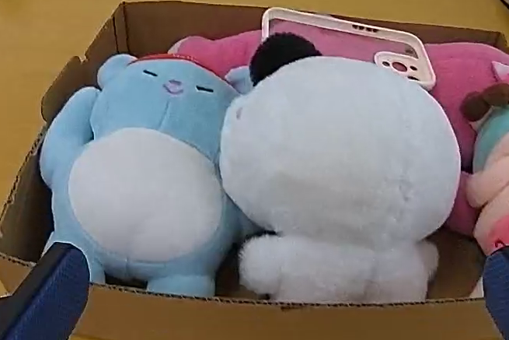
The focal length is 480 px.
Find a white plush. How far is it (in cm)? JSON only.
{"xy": [339, 171], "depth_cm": 26.6}
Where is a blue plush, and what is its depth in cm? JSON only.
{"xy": [137, 162], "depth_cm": 28.9}
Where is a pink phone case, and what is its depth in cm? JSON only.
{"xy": [349, 40], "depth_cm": 43.8}
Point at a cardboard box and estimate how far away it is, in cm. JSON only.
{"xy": [277, 320], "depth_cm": 25.4}
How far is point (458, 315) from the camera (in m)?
0.268
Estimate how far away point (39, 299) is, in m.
0.083
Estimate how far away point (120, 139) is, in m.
0.297
